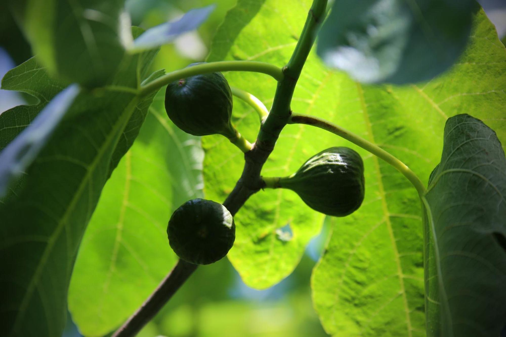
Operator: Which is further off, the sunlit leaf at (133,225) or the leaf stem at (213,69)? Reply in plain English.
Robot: Measured from the camera, the farther of the sunlit leaf at (133,225) and the leaf stem at (213,69) is the sunlit leaf.
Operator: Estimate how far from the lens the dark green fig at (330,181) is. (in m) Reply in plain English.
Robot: Along the camera's viewing axis, the dark green fig at (330,181) is 0.361 m out.
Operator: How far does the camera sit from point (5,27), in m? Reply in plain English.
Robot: The distance from the camera to point (5,27) is 0.554 m.
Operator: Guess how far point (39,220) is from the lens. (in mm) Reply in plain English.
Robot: Point (39,220) sits 302 mm from the camera.
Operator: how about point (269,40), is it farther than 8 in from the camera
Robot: Yep.
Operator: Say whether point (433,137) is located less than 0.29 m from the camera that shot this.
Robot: Nope.
